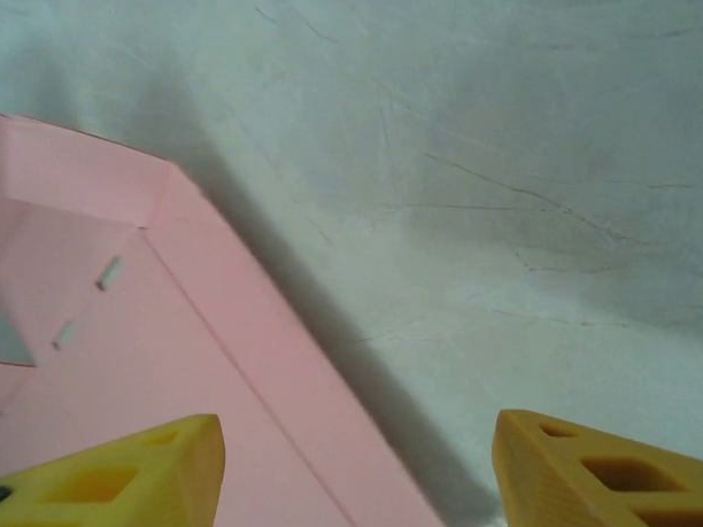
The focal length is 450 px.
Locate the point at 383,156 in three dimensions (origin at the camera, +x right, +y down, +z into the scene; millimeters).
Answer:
(9, -32, 135)

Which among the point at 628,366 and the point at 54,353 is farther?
the point at 54,353

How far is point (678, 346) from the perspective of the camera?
0.111 metres

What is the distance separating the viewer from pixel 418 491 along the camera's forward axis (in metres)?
0.144

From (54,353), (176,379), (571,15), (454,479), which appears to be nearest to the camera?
(571,15)

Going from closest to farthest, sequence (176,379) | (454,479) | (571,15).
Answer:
1. (571,15)
2. (454,479)
3. (176,379)

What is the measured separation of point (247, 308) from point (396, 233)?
0.062m

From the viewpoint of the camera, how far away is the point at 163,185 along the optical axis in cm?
16.4

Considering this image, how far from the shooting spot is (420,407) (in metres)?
0.140

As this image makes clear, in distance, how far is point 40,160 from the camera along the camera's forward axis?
142 mm

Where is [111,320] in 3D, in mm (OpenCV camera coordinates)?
(-102, 24, 190)

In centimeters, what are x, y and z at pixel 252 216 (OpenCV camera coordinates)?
(-3.4, -1.6, 15.5)

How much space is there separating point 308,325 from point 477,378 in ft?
0.186

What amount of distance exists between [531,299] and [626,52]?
6.4 centimetres

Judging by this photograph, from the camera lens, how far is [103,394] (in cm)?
19.8

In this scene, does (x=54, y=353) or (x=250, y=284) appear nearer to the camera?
(x=250, y=284)

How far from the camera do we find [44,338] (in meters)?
0.210

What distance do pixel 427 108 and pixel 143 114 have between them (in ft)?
0.357

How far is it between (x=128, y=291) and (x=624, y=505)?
0.180 meters

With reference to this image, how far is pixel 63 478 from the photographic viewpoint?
67mm

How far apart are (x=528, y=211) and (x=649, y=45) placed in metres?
0.046

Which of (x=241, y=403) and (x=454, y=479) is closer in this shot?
(x=454, y=479)

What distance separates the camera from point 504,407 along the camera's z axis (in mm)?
130
